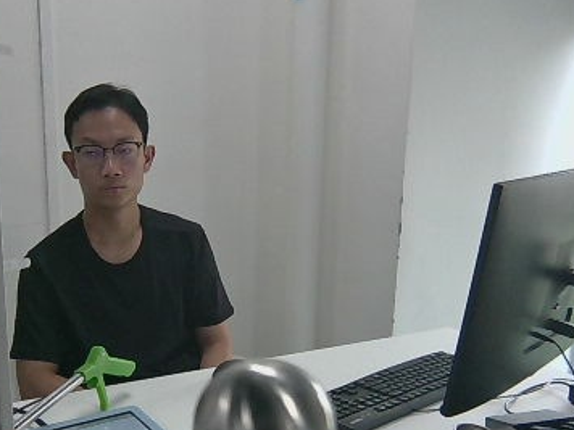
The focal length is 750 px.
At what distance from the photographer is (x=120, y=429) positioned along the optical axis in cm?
117.4

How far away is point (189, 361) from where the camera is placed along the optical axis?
175.7 centimetres

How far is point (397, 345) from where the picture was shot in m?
1.72

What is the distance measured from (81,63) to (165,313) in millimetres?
1238

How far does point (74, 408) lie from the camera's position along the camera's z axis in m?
1.26

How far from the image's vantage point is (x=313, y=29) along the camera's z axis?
2.67 m

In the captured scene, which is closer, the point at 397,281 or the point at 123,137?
the point at 123,137

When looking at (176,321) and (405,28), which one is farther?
(405,28)

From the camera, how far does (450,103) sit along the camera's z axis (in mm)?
2513

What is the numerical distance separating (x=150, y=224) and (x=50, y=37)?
1.10 metres

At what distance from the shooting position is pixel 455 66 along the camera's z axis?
98.60 inches

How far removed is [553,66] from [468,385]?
201.2cm

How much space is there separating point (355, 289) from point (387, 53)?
78.6 centimetres

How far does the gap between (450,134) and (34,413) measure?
1.78 meters

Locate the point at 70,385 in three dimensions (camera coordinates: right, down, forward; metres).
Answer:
(-0.359, 0.283, 1.201)

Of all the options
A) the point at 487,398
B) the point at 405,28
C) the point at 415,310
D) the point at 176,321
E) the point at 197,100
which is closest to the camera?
the point at 487,398

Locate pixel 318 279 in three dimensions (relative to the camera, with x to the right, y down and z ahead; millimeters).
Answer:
(115, 238, 2775)

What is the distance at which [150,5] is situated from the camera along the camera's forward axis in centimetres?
268.5

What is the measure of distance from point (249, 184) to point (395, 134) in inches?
28.39

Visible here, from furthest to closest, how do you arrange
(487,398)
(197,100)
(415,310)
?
(197,100) > (415,310) > (487,398)

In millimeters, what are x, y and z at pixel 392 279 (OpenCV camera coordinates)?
(345, 213, 2503)

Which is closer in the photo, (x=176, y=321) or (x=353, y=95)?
(x=176, y=321)

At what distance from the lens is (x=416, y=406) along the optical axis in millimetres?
1358
